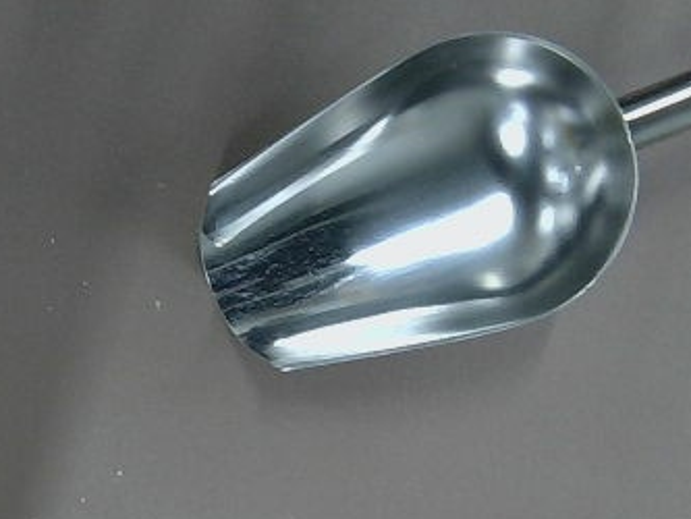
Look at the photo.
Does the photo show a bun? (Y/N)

N.

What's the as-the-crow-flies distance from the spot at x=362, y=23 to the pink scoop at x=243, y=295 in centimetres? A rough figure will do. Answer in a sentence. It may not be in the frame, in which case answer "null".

null

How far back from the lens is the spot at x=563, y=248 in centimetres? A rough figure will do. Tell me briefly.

About 34 centimetres from the camera.

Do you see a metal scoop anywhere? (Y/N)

Y.

